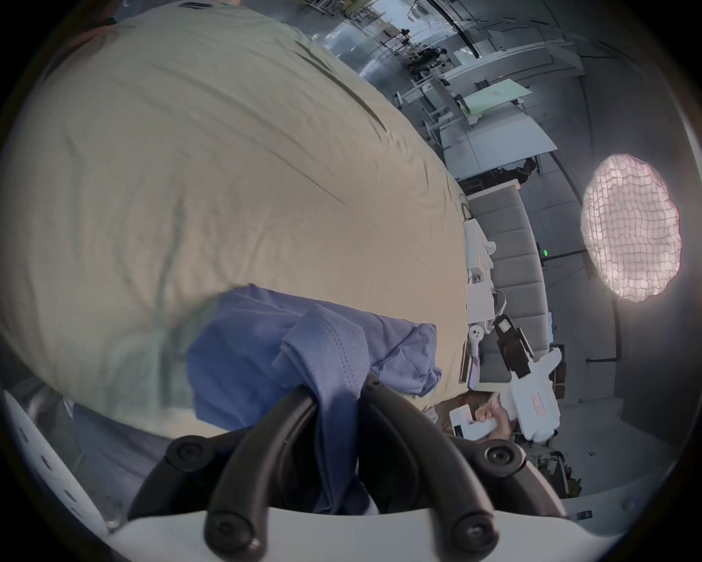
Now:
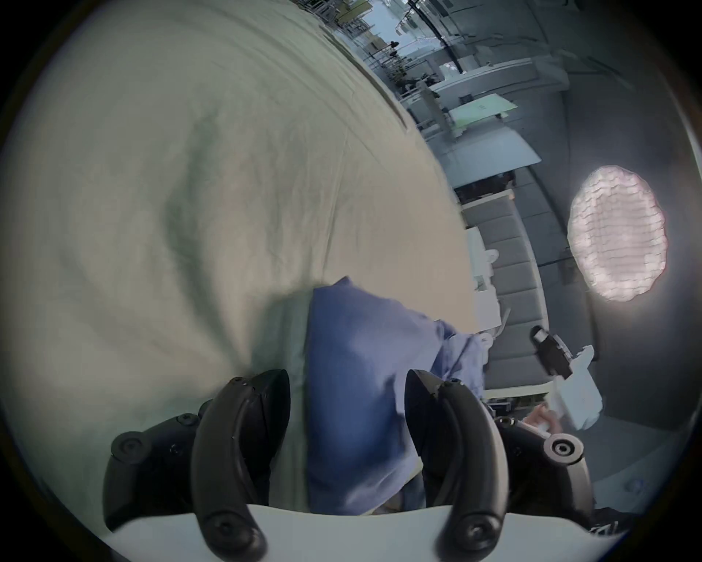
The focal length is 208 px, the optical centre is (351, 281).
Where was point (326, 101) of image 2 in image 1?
[258, 152]
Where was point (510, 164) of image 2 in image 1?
[525, 152]
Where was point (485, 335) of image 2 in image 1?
[476, 327]
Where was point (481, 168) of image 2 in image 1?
[497, 156]
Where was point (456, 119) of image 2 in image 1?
[470, 106]
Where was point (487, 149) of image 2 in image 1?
[503, 136]
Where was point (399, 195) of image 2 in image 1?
[328, 210]
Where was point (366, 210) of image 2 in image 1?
[278, 234]
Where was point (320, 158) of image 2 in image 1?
[241, 208]
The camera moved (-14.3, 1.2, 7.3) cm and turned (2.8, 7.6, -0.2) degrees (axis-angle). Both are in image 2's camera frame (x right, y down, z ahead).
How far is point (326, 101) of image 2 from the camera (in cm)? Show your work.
In image 1: (258, 152)
Lens distortion: too large to triangulate
Depth ≈ 16.6 cm
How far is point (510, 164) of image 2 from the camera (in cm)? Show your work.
In image 1: (525, 152)
Lens distortion: too large to triangulate
Depth ≈ 200.0 cm
